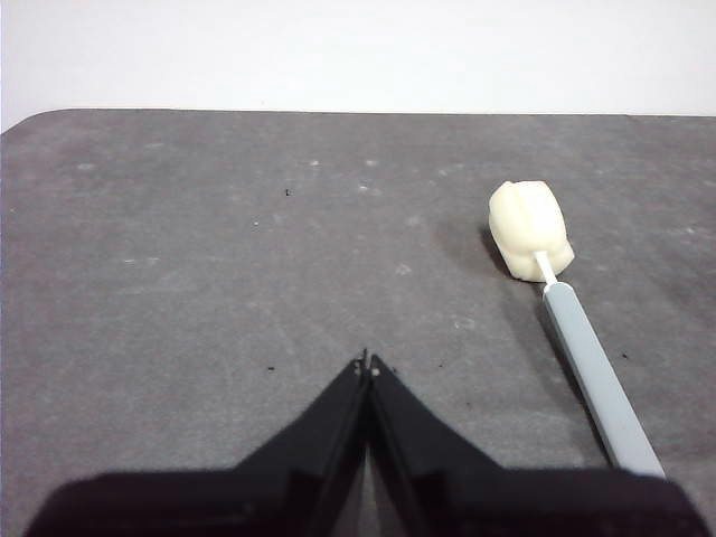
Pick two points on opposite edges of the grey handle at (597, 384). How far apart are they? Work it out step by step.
True size ≈ 1.9 cm
Edges: (582, 392), (615, 376)
Size in pixels = √((615 - 582)² + (392 - 376)²) = 37 px
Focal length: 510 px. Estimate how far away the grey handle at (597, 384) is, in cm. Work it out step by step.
Distance = focal length · true size / size in pixels = 510 · 1.9 / 37 = 26.2 cm
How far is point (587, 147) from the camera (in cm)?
65.5
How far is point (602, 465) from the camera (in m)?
0.248
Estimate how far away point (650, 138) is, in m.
0.696
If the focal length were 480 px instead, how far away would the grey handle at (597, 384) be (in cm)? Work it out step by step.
Distance = focal length · true size / size in pixels = 480 · 1.9 / 37 = 24.6 cm
